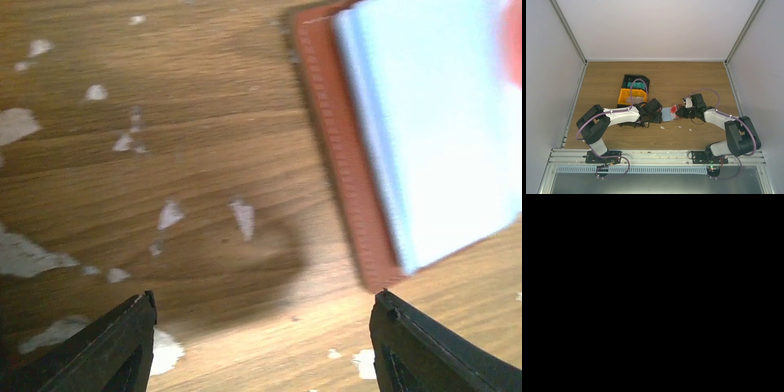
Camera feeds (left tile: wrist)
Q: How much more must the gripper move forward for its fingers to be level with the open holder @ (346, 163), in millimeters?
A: about 35 millimeters
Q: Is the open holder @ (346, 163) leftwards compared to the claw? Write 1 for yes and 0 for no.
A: 0
